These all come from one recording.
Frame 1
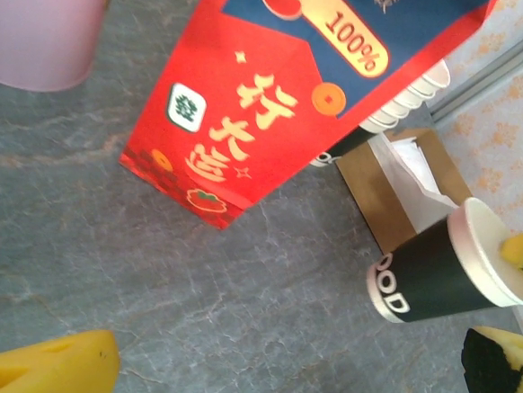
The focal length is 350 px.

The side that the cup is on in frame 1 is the right.
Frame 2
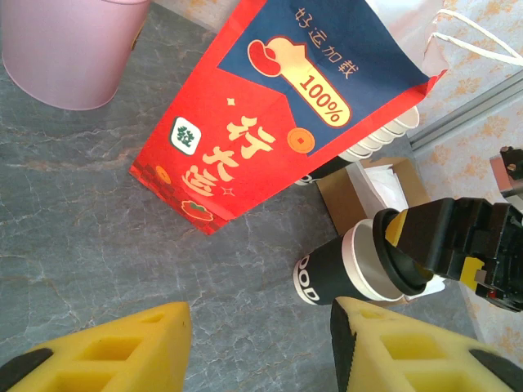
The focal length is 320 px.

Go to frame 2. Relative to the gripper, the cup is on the right.
